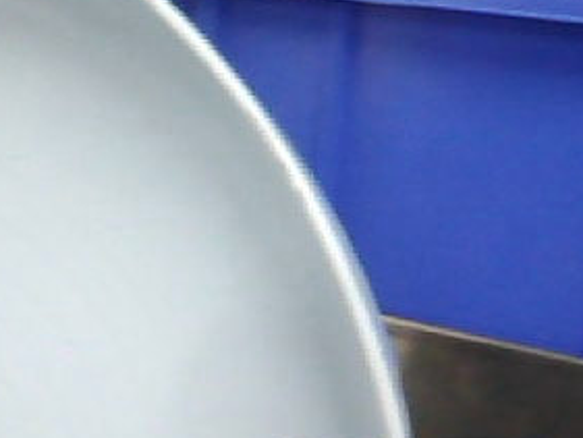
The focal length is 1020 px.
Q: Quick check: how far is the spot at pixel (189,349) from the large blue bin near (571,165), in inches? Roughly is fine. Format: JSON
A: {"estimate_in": 11}
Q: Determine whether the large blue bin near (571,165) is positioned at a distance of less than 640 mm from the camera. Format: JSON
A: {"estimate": true}
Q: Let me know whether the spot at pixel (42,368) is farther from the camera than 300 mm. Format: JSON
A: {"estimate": false}
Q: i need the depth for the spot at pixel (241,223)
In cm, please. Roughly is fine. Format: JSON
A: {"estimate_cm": 15}
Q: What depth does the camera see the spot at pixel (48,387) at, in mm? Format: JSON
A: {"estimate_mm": 172}
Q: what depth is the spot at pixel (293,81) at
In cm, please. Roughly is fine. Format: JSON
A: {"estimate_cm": 46}
